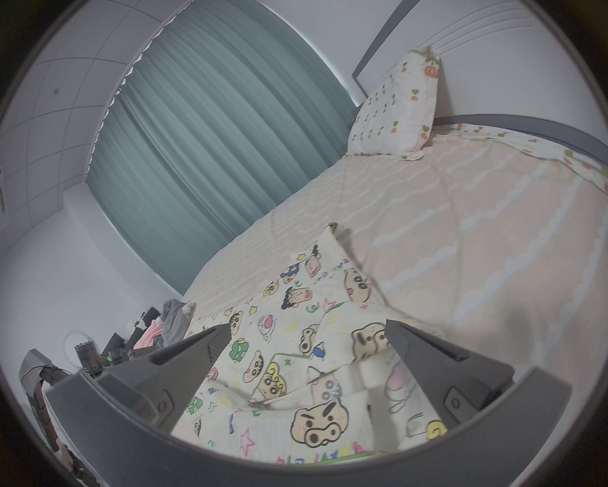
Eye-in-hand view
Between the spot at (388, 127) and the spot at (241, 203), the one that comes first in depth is the spot at (388, 127).
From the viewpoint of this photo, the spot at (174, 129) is 1.122 metres away.
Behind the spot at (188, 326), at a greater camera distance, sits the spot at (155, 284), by 1.394 metres.
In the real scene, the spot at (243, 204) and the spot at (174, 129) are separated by 1.062 metres, point to point.
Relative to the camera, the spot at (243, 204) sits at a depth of 1.535 metres.
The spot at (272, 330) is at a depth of 0.235 metres.
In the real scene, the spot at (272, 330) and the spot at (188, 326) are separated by 0.554 metres, point to point.
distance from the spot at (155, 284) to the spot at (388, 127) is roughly 3.122 metres
